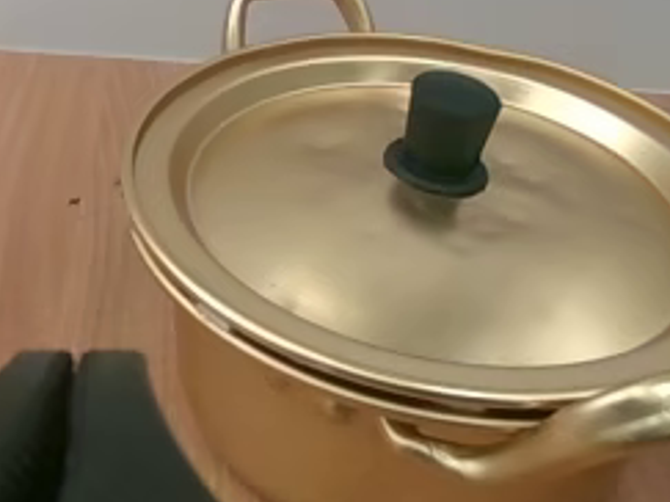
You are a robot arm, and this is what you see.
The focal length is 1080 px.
If the pot seen at <467, 277> were tagged 'large' and the lid knob tagged 'small', would the tags be wrong?
no
Suppose the gripper picks items starting from the bottom of the frame and working up. Which of the lid knob or the gold lid does it pick first?
the gold lid
To switch this shot from landscape to portrait, suppose you rotate it a quarter turn to the right, clockwise. Would the gold lid then sit below or above the lid knob?
below
A guess about which side of the gold lid the lid knob is on turned out incorrect. Which side was guessed, left or right?
right
